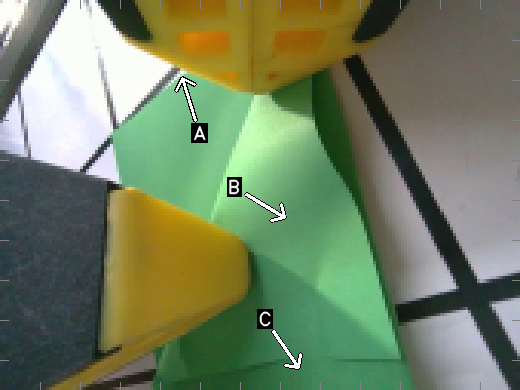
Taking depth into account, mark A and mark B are 6.7 cm apart.
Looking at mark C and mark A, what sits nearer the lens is mark C.
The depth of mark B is 8.8 cm.
